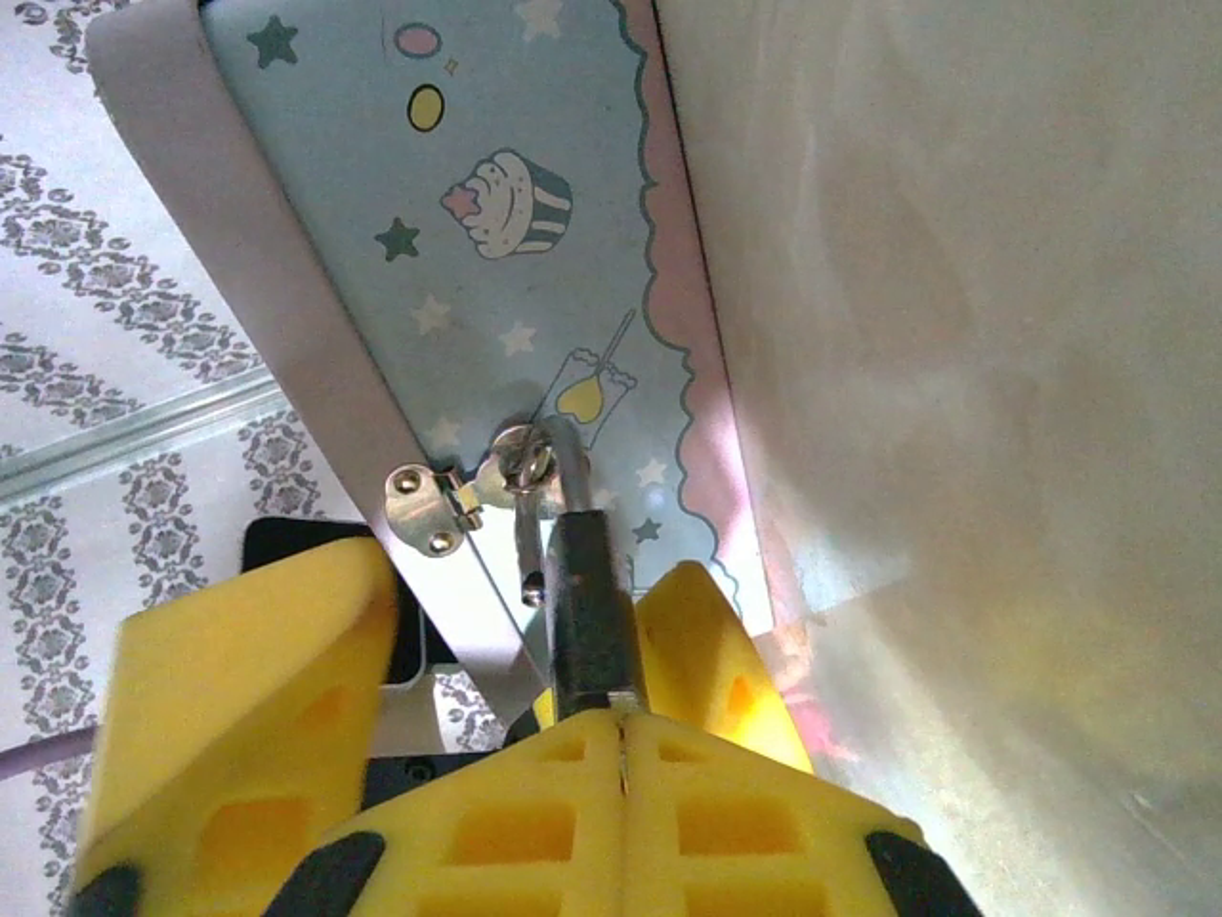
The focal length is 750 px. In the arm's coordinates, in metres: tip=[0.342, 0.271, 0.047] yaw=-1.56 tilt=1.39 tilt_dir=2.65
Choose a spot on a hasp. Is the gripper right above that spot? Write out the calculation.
Hasp: pixel (430, 497)
Where the gripper would land: (922, 628)
Error right in the image ≈ -0.042 m
Error up in the image ≈ -0.039 m (as if seen from straight overhead; perspective puts the point's pixel above the landing spot)
Image right, in the arm's axes = (cos(yaw), sin(yaw)) = (cos(-1.56), sin(-1.56)) = (0.011, -1.000)
Image up, in the arm's axes = (-sin(yaw), cos(yaw)) = (1.000, 0.011)
Move = error right × image right + error up × image up = -0.042 × (0.011, -1.000) + (-0.039) × (1.000, 0.011) = (-0.039, 0.042) m
Target = tip + move = (0.342, 0.271) + (-0.039, 0.042) = (0.303, 0.313) m
Distance to move = √((-0.039)² + 0.042²) = 0.057 m
Lined up (within 0.02 m)? 0.057 ≥ 0.02, so no
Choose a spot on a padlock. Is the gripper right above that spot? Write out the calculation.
Padlock: pixel (589, 602)
Where the gripper would land: (922, 628)
Error right in the image ≈ -0.017 m
Error up in the image ≈ -0.010 m (as if seen from straight overhead; perspective puts the point's pixel above the landing spot)
Image right, in the arm's axes = (cos(yaw), sin(yaw)) = (cos(-1.56), sin(-1.56)) = (0.011, -1.000)
Image up, in the arm's axes = (-sin(yaw), cos(yaw)) = (1.000, 0.011)
Move = error right × image right + error up × image up = -0.017 × (0.011, -1.000) + (-0.010) × (1.000, 0.011) = (-0.010, 0.017) m
Target = tip + move = (0.342, 0.271) + (-0.010, 0.017) = (0.332, 0.288) m
Distance to move = √((-0.010)² + 0.017²) = 0.01972 m
Lined up (within 0.02 m)? 0.01972 < 0.02, so yes
